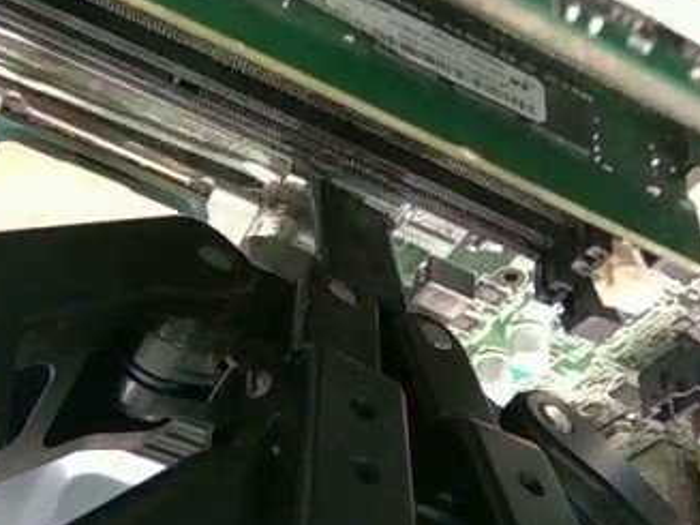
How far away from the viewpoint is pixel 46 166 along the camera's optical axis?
15.3cm

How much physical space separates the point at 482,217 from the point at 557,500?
6.6 cm

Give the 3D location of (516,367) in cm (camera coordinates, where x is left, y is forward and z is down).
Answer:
(-3.5, 18.5, 2.2)

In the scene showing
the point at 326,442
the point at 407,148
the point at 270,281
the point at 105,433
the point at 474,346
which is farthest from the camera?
the point at 474,346

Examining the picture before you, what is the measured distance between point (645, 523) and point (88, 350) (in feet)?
0.24

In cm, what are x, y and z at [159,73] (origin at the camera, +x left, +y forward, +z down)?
(3.2, 13.9, -3.1)

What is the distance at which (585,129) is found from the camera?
121 millimetres

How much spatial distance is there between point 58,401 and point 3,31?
0.237ft

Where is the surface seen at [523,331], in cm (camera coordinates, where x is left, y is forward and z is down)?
(-3.5, 17.8, 1.4)

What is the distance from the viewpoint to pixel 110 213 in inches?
6.37

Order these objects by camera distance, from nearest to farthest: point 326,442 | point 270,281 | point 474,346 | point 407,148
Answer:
point 326,442 → point 270,281 → point 407,148 → point 474,346

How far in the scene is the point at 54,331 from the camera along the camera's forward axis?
0.293 ft

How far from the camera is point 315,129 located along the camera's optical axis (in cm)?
14.6

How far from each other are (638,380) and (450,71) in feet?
0.33

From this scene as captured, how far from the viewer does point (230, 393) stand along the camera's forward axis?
112 mm

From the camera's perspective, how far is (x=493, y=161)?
0.349ft

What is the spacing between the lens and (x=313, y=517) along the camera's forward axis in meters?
0.07

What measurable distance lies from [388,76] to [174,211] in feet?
0.21

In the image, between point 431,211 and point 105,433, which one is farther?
point 431,211

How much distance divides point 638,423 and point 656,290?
0.07 metres

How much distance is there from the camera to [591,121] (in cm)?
12.3

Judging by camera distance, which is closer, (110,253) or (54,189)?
(110,253)
